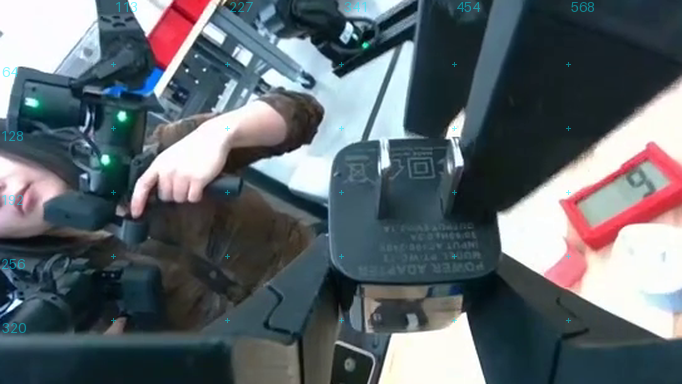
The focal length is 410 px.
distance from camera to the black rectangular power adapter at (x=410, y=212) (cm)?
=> 8.0
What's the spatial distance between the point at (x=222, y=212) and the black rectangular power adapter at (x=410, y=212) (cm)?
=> 66.2
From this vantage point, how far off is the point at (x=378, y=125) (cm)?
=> 229.5
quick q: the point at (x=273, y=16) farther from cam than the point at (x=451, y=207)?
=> Yes
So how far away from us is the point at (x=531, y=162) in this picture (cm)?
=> 6.2
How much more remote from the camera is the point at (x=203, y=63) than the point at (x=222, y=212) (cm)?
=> 244.1
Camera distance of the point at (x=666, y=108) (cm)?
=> 23.1
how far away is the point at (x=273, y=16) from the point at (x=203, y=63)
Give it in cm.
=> 280.4
